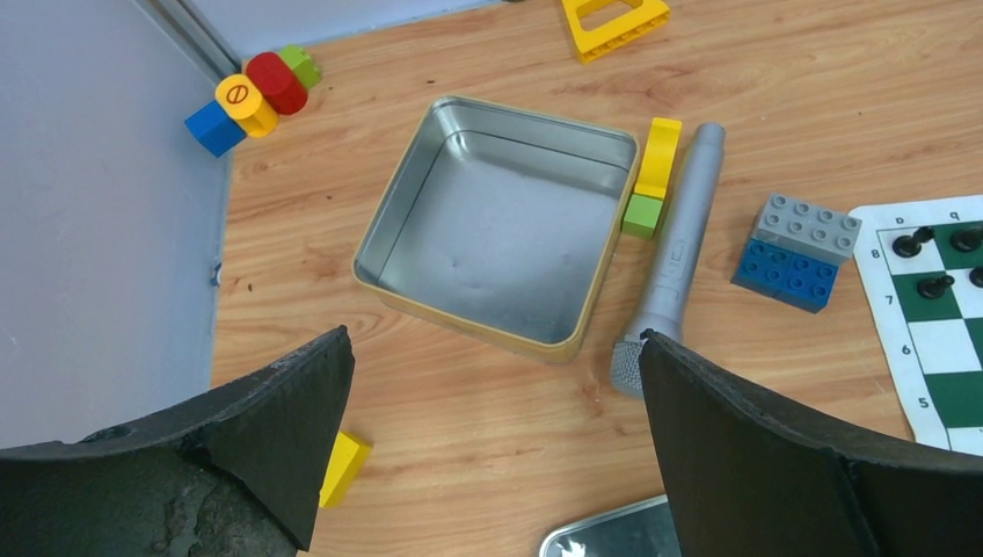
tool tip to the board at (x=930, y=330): 37 centimetres.
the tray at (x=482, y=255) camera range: 43 centimetres.
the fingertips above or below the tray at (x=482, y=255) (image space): Below.
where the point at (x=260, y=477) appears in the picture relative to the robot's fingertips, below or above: Below.
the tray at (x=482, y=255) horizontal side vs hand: Left.
